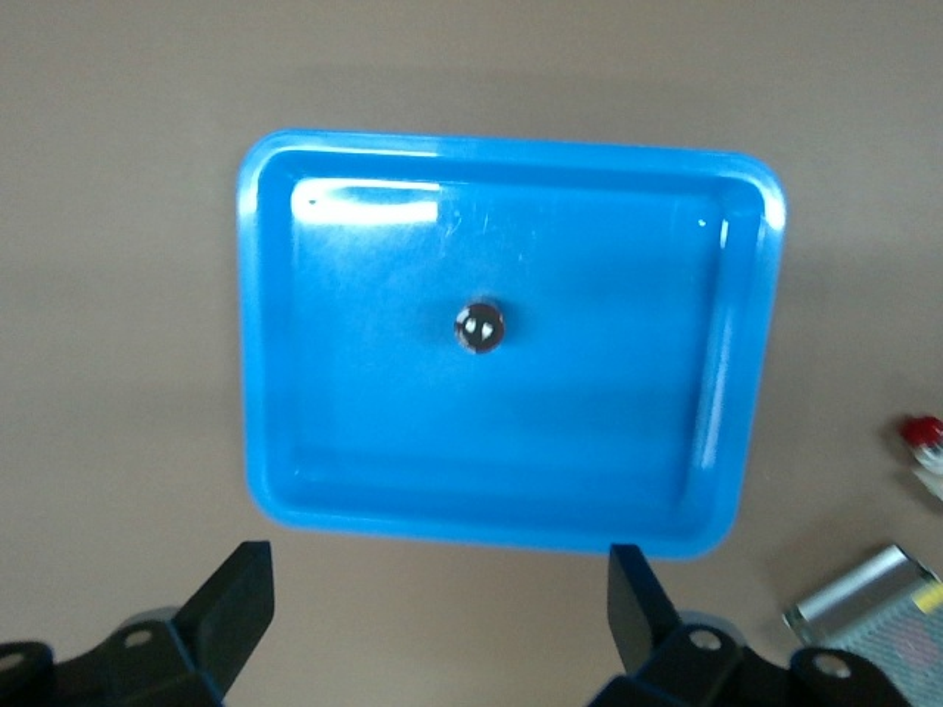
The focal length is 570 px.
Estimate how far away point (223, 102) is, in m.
0.37
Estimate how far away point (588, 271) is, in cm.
38.0
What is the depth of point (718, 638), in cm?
10.3
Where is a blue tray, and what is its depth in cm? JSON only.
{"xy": [624, 264], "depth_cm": 37.8}
